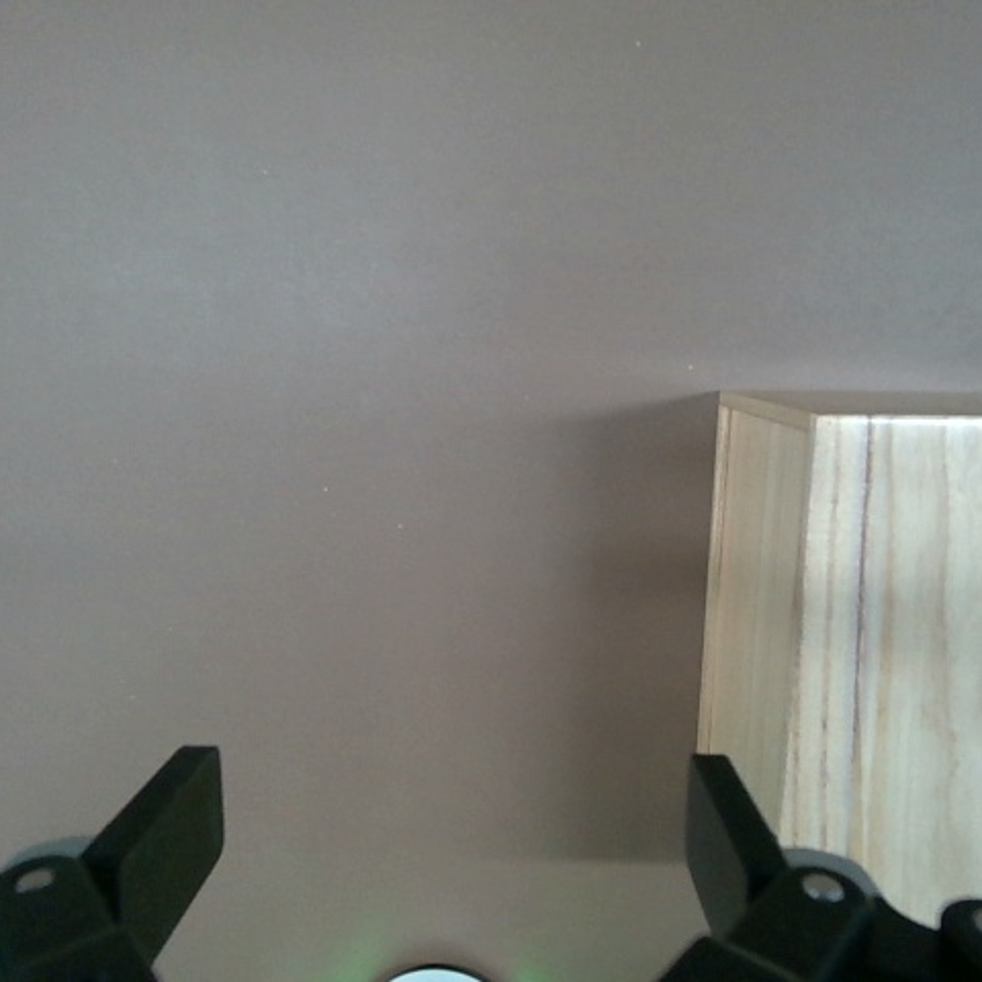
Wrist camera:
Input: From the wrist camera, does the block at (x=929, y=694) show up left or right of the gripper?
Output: Right for the block at (x=929, y=694).
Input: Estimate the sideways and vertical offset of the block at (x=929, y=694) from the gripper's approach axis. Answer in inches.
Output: Go 9.5 in right and 2.7 in down.
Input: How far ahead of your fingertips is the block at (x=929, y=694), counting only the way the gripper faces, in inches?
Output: The block at (x=929, y=694): 10.4 in.
